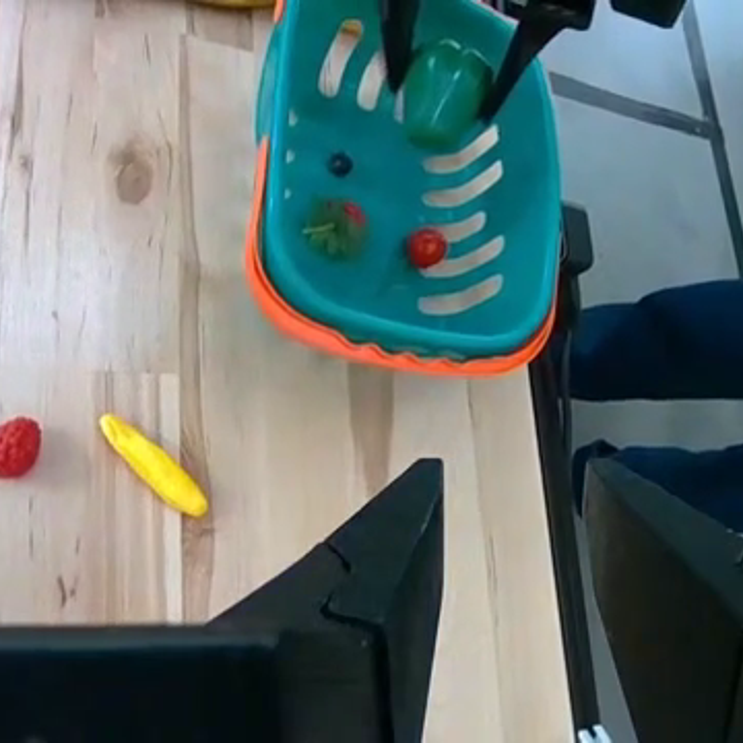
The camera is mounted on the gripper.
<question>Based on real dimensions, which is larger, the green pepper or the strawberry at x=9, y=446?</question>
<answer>The green pepper.</answer>
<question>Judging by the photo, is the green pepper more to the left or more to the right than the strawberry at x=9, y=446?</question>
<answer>Right.</answer>
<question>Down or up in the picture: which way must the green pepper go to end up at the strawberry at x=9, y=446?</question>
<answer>Down.</answer>
